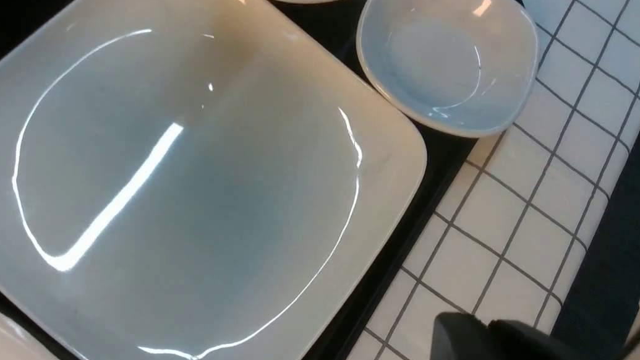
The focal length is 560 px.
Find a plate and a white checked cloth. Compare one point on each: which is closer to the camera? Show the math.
Plate: at (174, 182), depth ≈ 33.6 cm
White checked cloth: at (496, 250), depth ≈ 37.4 cm
Compare the depths: 33.6 < 37.4
Answer: plate
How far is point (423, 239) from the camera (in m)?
0.365
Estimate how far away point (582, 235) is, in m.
0.391
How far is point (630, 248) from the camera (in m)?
0.403
